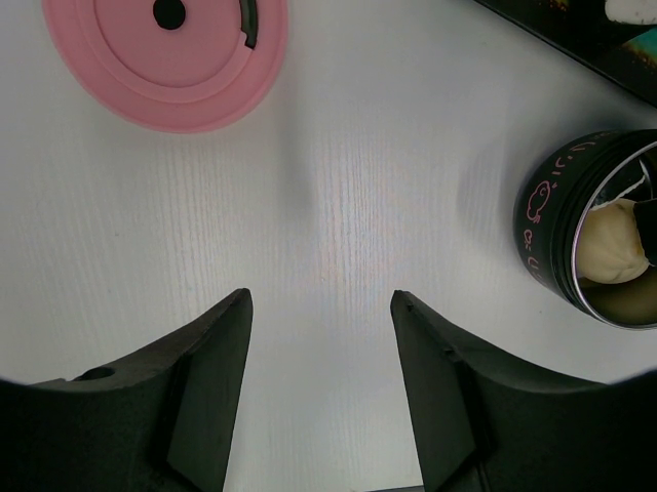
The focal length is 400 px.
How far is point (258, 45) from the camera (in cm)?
21.6
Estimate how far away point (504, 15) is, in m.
0.222
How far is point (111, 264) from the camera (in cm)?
25.7
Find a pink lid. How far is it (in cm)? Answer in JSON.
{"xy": [181, 67], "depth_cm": 21.4}
